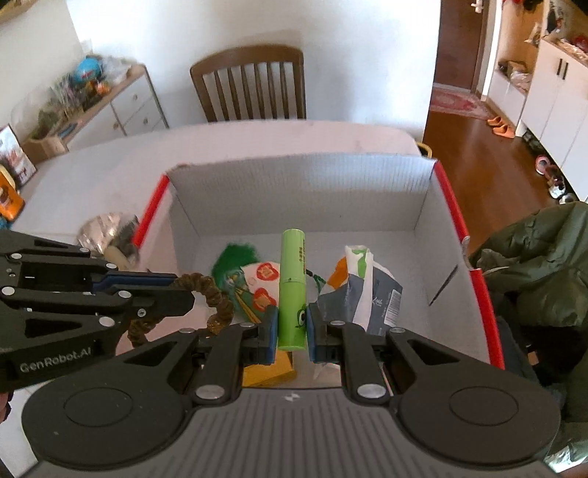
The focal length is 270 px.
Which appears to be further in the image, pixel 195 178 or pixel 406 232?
pixel 406 232

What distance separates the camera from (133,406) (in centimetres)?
4.3

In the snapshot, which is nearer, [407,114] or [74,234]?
[74,234]

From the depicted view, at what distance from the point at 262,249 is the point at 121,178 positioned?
0.361 meters

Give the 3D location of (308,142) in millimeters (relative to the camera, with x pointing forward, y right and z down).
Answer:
(443, 29, -174)

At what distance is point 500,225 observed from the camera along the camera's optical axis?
1181 millimetres

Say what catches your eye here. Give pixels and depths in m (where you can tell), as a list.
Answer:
- green tube (292, 283): 0.156 m
- green tasselled charm (239, 268): 0.266 m
- brown beaded bracelet (210, 297)
- open red-edged cardboard box (430, 206): 0.252 m

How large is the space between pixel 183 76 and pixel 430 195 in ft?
4.067

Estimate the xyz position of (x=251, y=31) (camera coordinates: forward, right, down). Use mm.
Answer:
(848, -159, -858)

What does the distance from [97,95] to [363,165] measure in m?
1.182

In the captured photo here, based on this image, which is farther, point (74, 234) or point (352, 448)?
point (74, 234)

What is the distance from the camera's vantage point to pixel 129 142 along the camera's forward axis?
1.795 ft

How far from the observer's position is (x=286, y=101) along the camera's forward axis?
1.003 m

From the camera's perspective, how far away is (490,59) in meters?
1.617

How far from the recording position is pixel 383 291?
8.75 inches

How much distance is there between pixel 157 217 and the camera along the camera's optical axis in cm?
24.2

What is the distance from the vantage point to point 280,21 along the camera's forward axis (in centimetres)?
80.6

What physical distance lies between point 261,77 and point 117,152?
26.67 inches
